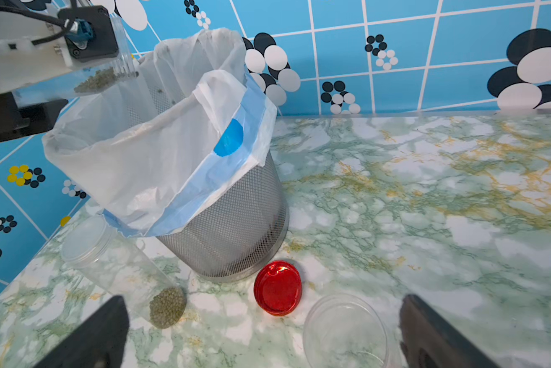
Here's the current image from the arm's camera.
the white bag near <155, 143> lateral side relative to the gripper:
left
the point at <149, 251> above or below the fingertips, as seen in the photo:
above
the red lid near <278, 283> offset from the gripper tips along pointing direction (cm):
20.5
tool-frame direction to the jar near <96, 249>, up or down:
down
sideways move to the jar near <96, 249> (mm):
left by 174
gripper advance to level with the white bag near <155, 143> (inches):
6.1
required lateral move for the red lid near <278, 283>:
right
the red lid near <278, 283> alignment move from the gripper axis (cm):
right by 2.8, down by 23.4
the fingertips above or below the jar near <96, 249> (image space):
below
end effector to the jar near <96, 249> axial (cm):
16.2
